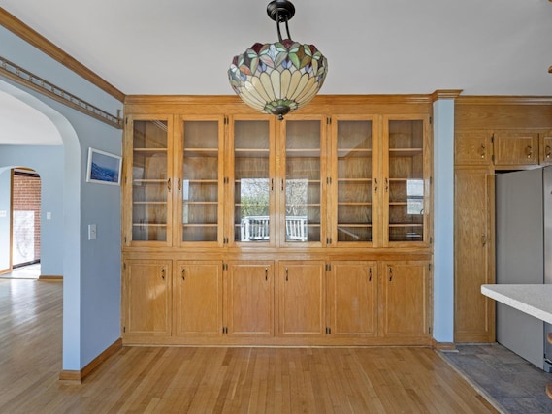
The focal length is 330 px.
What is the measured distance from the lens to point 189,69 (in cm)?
265

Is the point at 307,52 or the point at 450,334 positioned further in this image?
the point at 450,334

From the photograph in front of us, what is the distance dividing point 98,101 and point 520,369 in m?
4.29

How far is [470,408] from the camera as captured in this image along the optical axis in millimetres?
2244

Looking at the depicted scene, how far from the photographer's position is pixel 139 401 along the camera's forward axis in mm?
2344

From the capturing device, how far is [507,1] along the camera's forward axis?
1773 millimetres

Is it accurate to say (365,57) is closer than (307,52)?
No

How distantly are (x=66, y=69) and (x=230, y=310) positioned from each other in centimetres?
246

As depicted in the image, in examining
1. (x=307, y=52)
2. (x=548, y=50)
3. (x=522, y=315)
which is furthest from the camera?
(x=522, y=315)

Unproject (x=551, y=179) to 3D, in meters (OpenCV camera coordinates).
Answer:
(2.28, -0.22, 2.69)

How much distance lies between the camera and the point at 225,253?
3249 mm

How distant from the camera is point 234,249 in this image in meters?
3.25

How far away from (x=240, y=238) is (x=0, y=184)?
233 inches

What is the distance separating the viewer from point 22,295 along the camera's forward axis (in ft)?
16.7

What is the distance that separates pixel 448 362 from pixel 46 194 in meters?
6.81

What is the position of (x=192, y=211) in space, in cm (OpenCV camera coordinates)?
(-84, 5, 332)

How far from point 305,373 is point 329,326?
23.5 inches

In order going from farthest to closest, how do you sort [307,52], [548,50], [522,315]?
[522,315], [548,50], [307,52]

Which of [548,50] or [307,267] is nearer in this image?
[548,50]

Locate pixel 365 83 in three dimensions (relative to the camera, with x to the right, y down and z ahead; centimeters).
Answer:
(79, -109, 291)

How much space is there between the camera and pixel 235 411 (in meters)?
2.22

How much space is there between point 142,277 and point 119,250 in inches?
13.5

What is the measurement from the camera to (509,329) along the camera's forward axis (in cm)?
309
